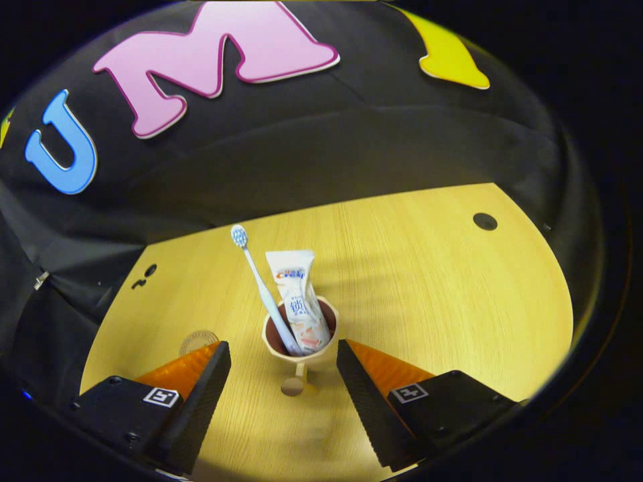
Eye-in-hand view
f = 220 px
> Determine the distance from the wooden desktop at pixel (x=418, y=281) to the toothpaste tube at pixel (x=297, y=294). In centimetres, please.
I'd say 19.8 cm.
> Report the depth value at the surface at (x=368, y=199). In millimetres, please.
477 mm from the camera.
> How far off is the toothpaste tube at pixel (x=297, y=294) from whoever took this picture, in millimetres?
Estimated at 178 mm.
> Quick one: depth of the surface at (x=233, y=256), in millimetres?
449 mm from the camera.
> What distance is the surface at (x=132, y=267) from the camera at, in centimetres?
Estimated at 58.6 cm.
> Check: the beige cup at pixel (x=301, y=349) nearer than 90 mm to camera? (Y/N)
N
